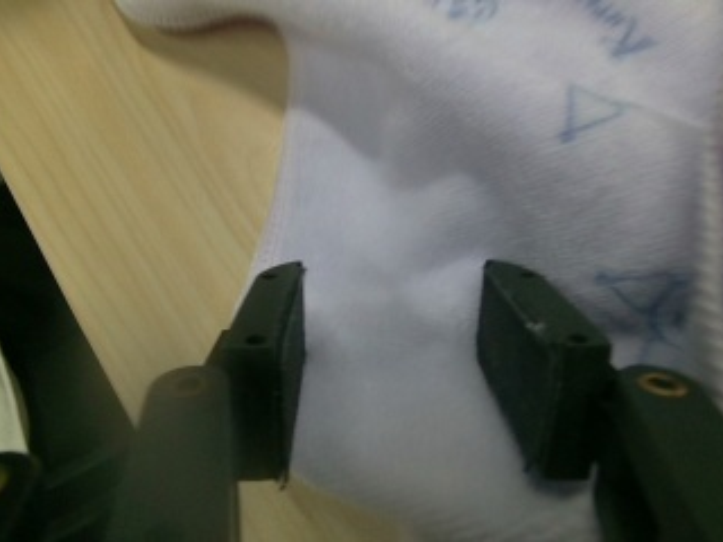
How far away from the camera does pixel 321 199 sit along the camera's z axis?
0.14 metres

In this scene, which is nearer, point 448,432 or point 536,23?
point 448,432

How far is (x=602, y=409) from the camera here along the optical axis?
2.83 inches

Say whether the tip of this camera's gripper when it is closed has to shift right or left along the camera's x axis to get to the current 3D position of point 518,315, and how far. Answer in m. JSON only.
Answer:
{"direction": "right", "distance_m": 0.020}

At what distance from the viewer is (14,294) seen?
0.25 meters

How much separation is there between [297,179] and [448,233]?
5.5cm

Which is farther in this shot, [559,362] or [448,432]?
[448,432]

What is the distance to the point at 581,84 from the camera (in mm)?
120

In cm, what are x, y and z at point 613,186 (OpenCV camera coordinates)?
(5.0, -1.7, 9.8)

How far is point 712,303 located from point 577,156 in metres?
0.04

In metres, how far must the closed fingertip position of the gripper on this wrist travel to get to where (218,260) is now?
0.06

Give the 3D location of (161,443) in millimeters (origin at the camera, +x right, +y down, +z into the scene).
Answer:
(-24, 21, 58)

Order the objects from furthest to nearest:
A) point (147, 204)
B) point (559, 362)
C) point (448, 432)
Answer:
1. point (147, 204)
2. point (448, 432)
3. point (559, 362)

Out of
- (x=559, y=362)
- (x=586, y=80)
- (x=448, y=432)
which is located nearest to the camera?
(x=559, y=362)

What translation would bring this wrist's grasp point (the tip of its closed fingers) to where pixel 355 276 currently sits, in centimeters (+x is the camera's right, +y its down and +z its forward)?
(-0.7, -0.5, 0.9)

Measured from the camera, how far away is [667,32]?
0.12 metres

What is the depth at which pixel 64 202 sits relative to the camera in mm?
160

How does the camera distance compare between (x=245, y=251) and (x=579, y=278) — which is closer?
(x=579, y=278)

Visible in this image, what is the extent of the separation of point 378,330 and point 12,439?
0.541 ft

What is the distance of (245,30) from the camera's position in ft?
0.57

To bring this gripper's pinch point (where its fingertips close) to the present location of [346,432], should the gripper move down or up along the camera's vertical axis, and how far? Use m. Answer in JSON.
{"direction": "down", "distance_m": 0.026}

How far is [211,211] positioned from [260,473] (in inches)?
3.59

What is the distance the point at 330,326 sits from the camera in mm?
113

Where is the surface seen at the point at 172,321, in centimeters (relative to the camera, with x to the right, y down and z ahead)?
(-5.2, 1.4, 13.5)

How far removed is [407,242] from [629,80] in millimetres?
65

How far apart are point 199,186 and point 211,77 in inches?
1.74

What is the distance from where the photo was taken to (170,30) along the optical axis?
18.4cm
